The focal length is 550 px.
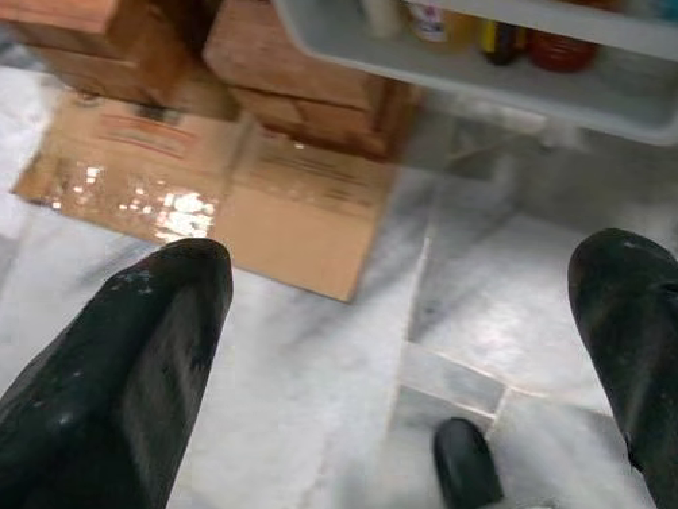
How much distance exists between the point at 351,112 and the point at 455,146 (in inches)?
6.78

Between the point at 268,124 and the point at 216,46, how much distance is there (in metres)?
0.163

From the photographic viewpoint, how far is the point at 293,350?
72.3cm

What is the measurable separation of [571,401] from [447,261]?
223 millimetres

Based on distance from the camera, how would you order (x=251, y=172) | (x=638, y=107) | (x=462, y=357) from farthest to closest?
(x=251, y=172) > (x=462, y=357) > (x=638, y=107)

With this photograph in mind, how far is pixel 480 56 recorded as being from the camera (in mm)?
445

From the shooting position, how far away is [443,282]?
0.698 meters

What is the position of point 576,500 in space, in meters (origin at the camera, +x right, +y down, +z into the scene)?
(0.266, 0.276, 0.606)

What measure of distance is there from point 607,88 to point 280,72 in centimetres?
35.1

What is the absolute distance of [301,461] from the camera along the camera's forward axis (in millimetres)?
688

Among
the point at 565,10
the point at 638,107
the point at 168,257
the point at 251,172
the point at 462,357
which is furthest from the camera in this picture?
the point at 251,172

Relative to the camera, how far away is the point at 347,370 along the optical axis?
700 millimetres

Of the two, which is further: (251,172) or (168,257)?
(251,172)

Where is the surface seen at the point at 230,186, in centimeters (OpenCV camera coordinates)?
(-15.8, -9.8, 80.5)

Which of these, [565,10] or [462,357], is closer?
[565,10]

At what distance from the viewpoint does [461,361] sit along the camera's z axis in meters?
0.669

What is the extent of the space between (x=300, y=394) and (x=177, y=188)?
357mm

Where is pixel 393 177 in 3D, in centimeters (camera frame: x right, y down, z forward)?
(7.6, -10.6, 75.1)

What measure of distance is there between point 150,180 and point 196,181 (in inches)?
3.01

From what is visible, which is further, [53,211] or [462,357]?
[53,211]

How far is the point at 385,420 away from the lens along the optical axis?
674mm

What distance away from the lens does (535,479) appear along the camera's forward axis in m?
0.620

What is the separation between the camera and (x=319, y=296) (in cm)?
73.3
